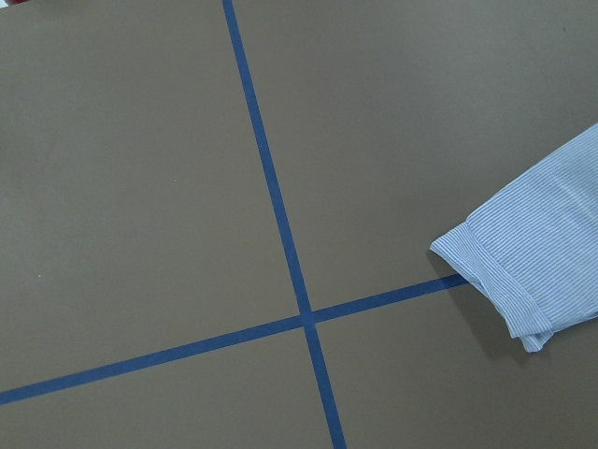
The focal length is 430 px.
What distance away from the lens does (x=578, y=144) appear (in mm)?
396

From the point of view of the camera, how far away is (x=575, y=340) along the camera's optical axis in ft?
1.155

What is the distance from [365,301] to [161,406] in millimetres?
187

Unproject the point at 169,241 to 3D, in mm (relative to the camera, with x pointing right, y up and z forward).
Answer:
(-116, -13, 388)

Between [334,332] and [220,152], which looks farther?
[220,152]

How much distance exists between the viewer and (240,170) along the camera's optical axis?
0.403m

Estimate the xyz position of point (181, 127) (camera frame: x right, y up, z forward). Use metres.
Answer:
(-0.113, 0.095, 0.418)

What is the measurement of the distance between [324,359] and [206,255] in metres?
0.134

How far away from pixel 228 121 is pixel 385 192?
6.45 inches

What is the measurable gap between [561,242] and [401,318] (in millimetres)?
150

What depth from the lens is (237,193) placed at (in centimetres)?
39.7

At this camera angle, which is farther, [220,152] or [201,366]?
[220,152]

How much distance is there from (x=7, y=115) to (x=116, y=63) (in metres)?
0.118

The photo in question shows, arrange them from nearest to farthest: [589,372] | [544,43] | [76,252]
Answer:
1. [589,372]
2. [76,252]
3. [544,43]

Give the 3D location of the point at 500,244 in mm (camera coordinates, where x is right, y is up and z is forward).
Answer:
(172, -15, 373)

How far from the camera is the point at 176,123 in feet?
1.375

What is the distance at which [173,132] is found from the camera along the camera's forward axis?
16.40 inches

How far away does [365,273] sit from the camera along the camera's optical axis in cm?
37.4

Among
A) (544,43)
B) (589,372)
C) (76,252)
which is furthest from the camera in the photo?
(544,43)

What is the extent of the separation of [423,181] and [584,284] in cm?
15.5

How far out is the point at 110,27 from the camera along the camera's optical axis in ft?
1.484

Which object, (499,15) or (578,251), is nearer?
(578,251)

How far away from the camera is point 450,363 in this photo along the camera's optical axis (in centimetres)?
35.1
